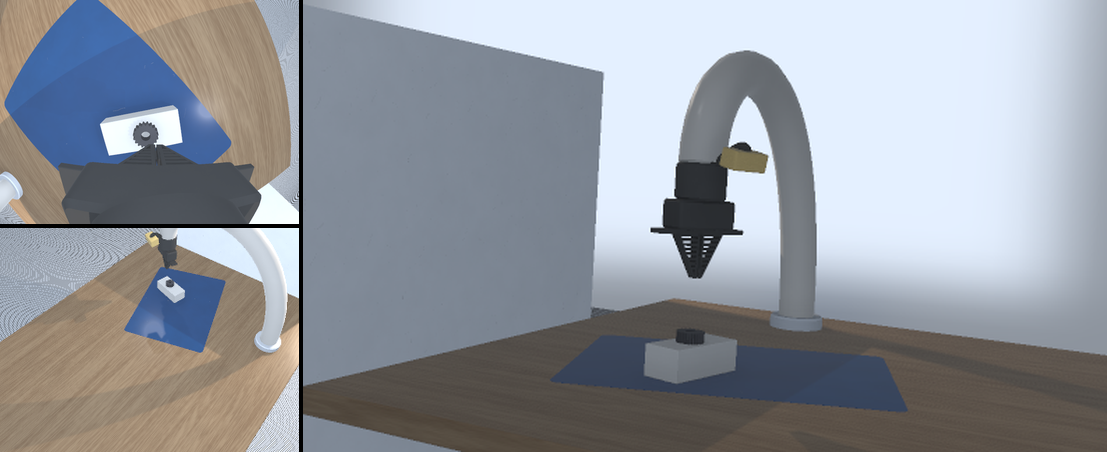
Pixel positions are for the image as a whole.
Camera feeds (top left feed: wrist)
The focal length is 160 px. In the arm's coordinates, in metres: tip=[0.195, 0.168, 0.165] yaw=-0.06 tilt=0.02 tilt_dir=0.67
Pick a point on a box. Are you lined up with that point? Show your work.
Box: pixel (127, 123)
Where the gripper would land: (152, 127)
Error right in the image ≈ -0.036 m
Error up in the image ≈ 0.001 m
Image right, in the arm's axes = (cos(yaw), sin(yaw)) = (cos(-0.06), sin(-0.06)) = (0.998, -0.060)
Image up, in the arm's axes = (-sin(yaw), cos(yaw)) = (0.060, 0.998)
Move = error right * image right + error up * image up = -0.036 * (0.998, -0.060) + 0.001 * (0.060, 0.998) = (-0.036, 0.003) m
Target = tip + move = (0.195, 0.168) + (-0.036, 0.003) = (0.159, 0.171) m
Length of the move = sqrt((-0.036)^2 + 0.003^2) = 0.036 m
Lined up (within 0.02 m)? 0.036 >= 0.02, so no
